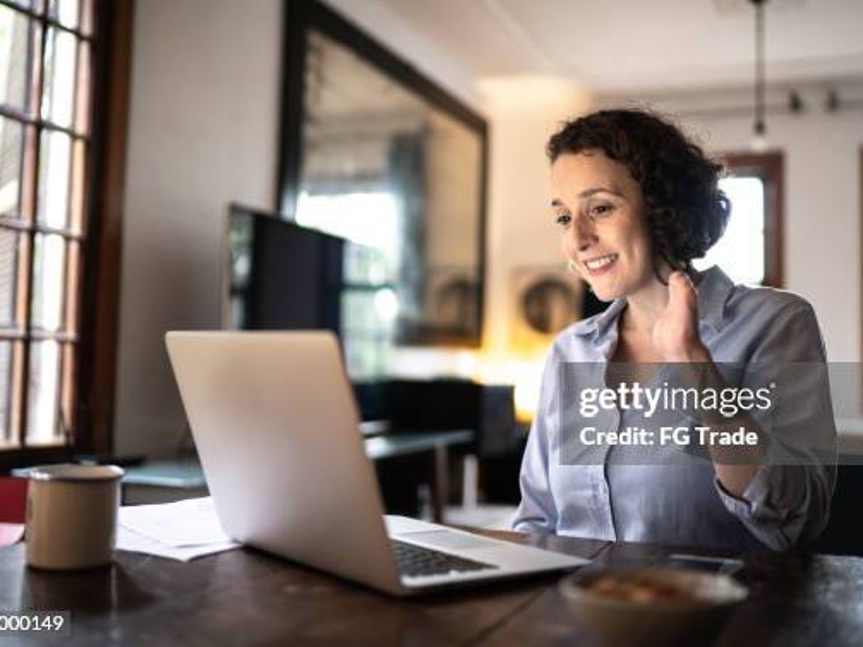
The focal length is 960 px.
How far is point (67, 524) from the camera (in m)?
1.04
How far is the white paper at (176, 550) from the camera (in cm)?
113.1
